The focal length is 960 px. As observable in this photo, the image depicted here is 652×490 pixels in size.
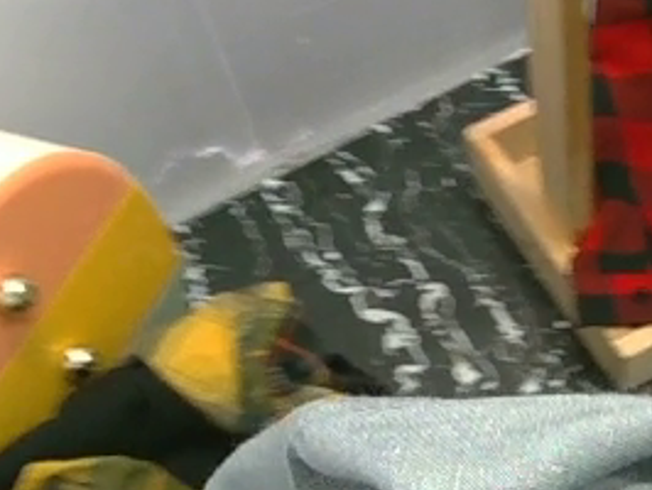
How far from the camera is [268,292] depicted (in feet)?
1.78

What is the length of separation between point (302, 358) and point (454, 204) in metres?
0.32

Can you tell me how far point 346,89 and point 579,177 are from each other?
272 millimetres

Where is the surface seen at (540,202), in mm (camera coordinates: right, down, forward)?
(155, -31, 690)

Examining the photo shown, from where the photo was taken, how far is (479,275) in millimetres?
733

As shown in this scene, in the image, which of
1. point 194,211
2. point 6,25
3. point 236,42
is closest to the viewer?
point 6,25

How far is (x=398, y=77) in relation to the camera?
850mm

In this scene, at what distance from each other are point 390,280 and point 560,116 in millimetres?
216

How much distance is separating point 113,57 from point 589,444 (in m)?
0.66

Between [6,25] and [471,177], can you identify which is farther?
[471,177]

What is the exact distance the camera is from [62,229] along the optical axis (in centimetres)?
57.3

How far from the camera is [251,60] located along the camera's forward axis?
0.78 metres

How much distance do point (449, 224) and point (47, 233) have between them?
0.33m

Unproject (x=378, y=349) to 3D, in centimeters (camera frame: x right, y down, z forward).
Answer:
(4.0, 7.8, 71.4)

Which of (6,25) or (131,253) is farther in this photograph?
(6,25)

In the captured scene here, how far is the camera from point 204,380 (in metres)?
0.52

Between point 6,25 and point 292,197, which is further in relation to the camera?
point 292,197

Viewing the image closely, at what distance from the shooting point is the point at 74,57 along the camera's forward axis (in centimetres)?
72.3

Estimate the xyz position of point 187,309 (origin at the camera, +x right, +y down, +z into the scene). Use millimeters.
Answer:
(-102, 50, 745)

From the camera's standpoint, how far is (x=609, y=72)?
28.24 inches

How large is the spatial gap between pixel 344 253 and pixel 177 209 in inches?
5.97

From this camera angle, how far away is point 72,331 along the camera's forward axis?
0.59 metres

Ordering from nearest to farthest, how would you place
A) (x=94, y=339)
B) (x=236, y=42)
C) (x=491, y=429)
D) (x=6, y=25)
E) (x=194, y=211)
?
1. (x=491, y=429)
2. (x=94, y=339)
3. (x=6, y=25)
4. (x=236, y=42)
5. (x=194, y=211)
